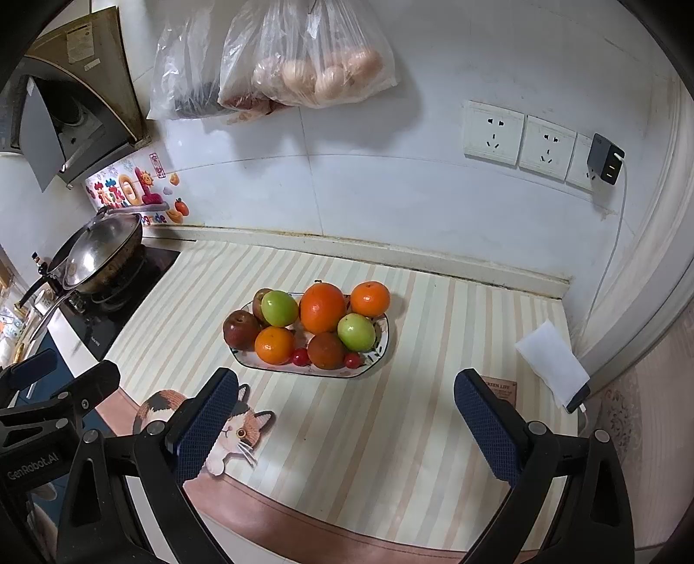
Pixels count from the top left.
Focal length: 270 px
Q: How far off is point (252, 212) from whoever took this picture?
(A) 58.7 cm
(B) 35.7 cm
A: A
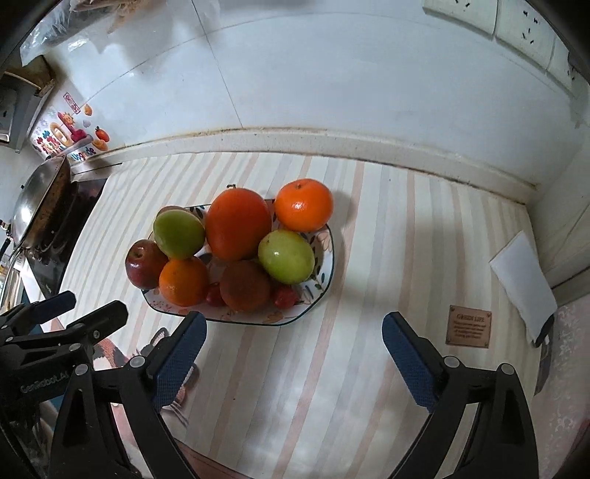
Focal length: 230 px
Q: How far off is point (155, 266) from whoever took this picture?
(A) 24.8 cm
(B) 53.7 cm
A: A
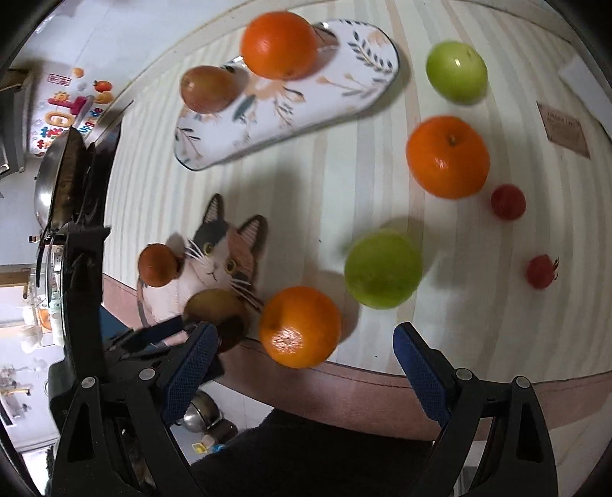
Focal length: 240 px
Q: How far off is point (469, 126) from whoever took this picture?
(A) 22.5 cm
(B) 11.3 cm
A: B
